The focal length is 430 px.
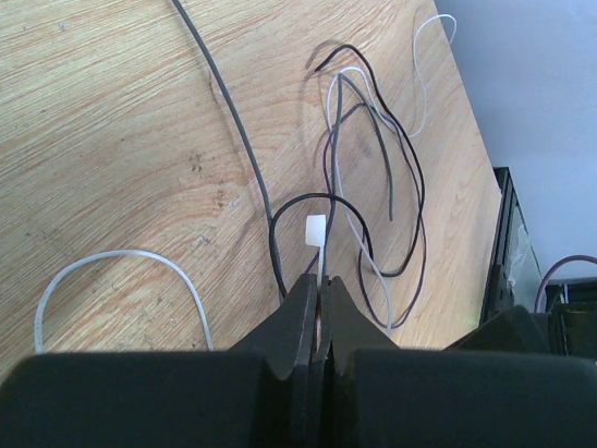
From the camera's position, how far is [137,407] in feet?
0.105

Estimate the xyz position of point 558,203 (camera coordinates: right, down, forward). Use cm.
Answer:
(43.7, -3.5, 69.5)

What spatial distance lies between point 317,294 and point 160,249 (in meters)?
0.088

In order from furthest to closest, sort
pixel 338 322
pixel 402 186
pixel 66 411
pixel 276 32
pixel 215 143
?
pixel 402 186 → pixel 276 32 → pixel 215 143 → pixel 338 322 → pixel 66 411

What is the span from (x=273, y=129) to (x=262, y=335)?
175 millimetres

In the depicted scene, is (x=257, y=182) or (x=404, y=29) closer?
(x=257, y=182)

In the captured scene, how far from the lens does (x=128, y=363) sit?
0.112 ft

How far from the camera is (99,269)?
0.521 ft

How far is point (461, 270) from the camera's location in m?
0.459

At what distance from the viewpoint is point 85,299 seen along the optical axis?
0.153m

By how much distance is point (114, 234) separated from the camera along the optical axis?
16.5 centimetres

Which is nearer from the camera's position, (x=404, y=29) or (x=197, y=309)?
(x=197, y=309)

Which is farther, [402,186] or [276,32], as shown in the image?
[402,186]

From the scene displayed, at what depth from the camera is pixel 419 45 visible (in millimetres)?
453

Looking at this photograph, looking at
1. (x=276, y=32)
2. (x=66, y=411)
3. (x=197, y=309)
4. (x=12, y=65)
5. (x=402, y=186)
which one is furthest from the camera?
(x=402, y=186)

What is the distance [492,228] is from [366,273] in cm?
35.9

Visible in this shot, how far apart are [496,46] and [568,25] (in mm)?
87

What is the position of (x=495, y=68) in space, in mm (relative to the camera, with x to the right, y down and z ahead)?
(282, -224, 603)

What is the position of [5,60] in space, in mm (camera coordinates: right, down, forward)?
(-96, -54, 146)

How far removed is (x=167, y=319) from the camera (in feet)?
0.579

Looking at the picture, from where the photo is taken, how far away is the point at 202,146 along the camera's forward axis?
0.204 m

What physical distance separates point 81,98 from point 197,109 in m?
0.055

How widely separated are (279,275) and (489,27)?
527 mm
